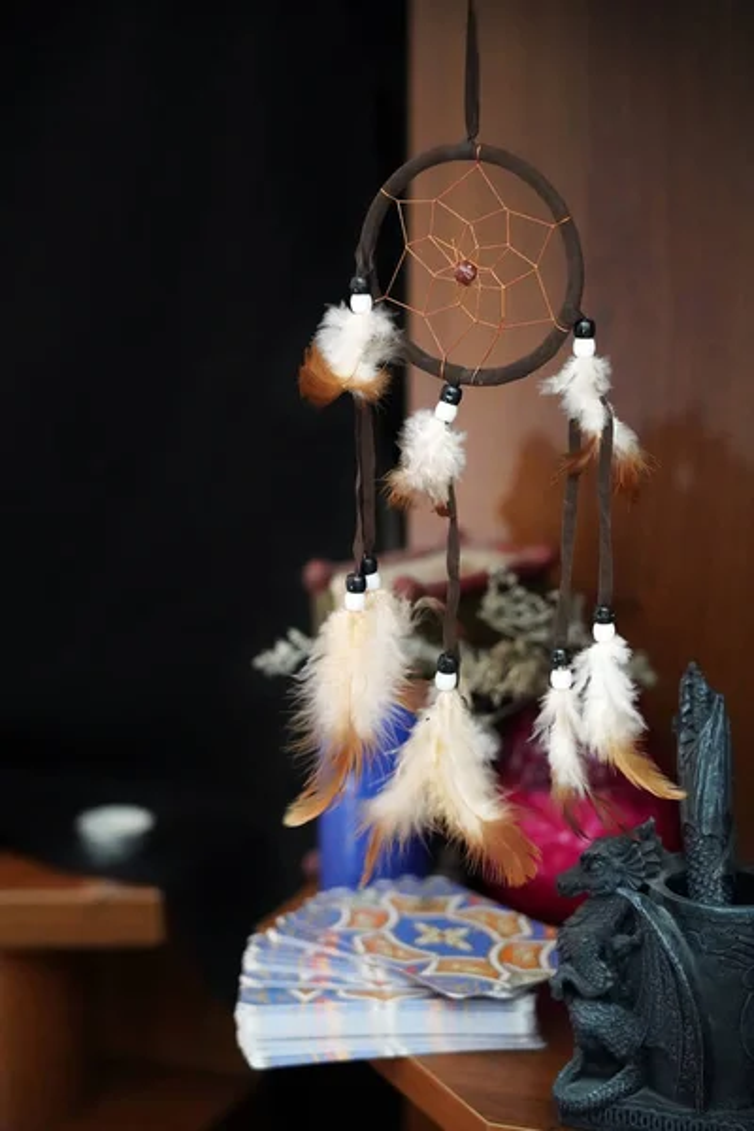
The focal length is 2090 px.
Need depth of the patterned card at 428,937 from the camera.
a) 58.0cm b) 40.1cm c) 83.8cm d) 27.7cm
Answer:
c) 83.8cm
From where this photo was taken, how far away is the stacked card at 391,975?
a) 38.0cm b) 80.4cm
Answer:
b) 80.4cm
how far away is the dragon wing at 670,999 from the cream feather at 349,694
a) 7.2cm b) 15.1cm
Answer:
b) 15.1cm
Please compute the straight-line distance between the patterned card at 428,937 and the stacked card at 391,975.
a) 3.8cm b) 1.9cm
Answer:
a) 3.8cm
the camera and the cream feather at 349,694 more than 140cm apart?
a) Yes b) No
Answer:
b) No
